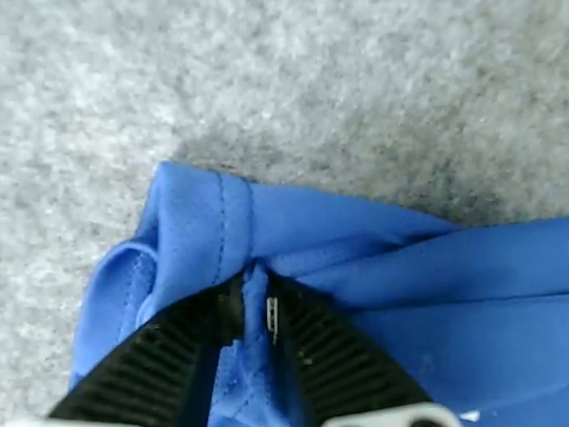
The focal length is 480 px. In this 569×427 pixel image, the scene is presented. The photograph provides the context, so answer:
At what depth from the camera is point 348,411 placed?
81 millimetres

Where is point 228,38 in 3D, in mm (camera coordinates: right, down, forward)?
(-11, -34, 93)

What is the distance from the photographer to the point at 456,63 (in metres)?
0.097

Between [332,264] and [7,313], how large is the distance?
8.5cm

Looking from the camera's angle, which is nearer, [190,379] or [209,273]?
[190,379]

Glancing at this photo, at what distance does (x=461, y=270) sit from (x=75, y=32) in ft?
0.320

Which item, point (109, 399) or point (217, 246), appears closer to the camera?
point (109, 399)

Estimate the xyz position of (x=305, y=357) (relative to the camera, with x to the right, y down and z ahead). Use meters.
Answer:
(0.004, 0.028, 0.093)

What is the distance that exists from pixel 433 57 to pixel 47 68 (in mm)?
77

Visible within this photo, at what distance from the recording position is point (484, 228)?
11.1 centimetres

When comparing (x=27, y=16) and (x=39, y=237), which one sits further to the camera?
(x=39, y=237)

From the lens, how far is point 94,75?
95mm

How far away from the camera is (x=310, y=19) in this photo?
0.301 feet

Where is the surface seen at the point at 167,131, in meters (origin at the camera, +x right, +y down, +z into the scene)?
(-0.025, -0.017, 0.101)

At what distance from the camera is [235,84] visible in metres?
0.097

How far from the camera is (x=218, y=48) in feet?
0.308

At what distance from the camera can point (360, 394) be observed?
0.277 feet

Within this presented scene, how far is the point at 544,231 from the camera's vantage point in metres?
0.113

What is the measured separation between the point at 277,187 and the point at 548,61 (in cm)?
6.1

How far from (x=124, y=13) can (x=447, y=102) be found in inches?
2.64
